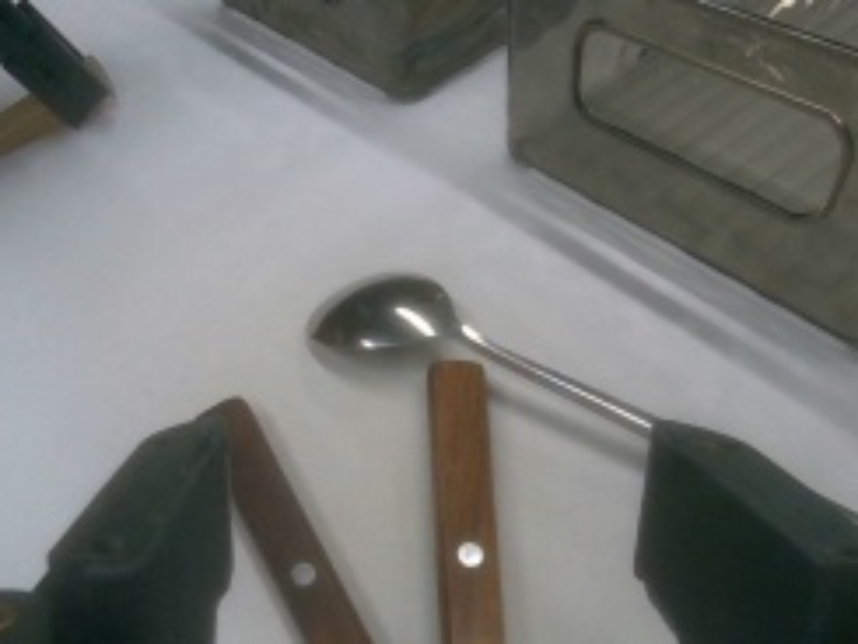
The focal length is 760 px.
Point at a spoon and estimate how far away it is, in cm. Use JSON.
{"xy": [390, 313], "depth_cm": 22.9}
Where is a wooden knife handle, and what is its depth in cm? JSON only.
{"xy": [474, 642], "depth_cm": 16.5}
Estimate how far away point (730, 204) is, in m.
0.213
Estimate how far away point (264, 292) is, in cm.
25.6
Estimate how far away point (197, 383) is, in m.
0.235
